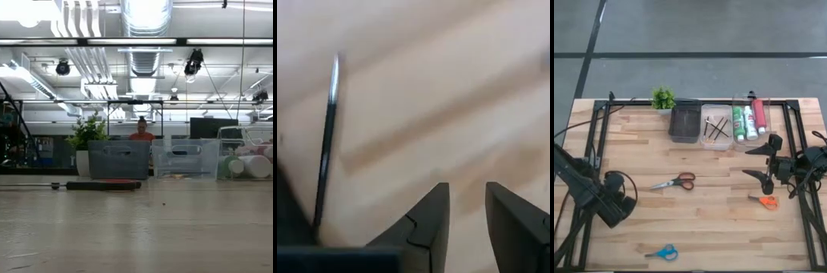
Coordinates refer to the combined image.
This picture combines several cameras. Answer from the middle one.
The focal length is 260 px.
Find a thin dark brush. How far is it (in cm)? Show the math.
Pixel: (328, 137)
Endpoints: (315, 235), (338, 56)
Apparent size = sqrt((338 - 315)^2 + (235 - 56)^2) = 180 px
True size: about 14.1 cm
Distance = focal length * true size / apparent size = 260 * 14.1 / 180 = 20.4 cm
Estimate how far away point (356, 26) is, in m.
0.195
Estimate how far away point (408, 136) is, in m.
0.201
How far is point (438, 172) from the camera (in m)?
0.203
